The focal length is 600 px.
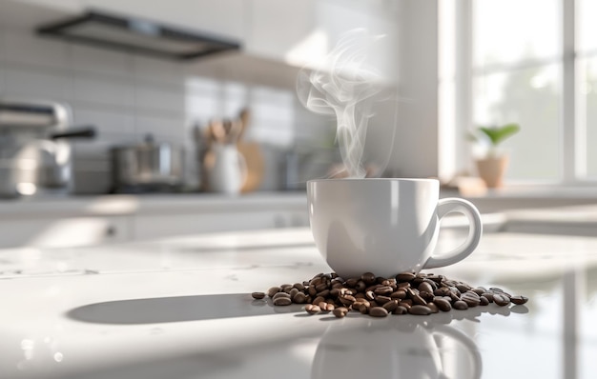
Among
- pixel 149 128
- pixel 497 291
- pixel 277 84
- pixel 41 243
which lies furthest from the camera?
pixel 277 84

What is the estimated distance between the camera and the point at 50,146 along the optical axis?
2373 millimetres

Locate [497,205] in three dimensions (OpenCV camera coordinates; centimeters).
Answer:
(99, 8, 296)

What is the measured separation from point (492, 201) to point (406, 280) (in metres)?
2.58

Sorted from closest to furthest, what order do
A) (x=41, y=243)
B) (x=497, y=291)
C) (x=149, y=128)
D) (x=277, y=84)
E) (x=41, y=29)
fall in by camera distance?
(x=497, y=291) → (x=41, y=243) → (x=41, y=29) → (x=149, y=128) → (x=277, y=84)

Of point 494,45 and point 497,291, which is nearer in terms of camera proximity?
point 497,291

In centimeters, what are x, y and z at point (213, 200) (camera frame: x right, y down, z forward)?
(-35, 5, 248)

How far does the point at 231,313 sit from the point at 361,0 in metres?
3.38

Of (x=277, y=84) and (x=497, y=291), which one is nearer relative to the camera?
(x=497, y=291)

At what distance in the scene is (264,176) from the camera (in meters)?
3.59

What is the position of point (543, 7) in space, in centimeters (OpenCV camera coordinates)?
(144, -107, 351)

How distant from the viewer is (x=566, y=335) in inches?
16.2

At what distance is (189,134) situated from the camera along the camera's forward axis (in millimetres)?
3211

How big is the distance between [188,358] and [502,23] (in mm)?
3813

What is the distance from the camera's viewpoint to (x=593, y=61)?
331cm

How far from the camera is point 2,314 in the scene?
48cm

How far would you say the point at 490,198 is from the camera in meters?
2.99

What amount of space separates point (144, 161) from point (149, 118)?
499mm

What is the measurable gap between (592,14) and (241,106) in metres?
2.02

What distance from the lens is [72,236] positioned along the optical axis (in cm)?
206

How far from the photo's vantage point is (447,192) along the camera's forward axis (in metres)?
3.21

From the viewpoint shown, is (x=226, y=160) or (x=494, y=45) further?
(x=494, y=45)

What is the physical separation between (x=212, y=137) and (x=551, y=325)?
267cm
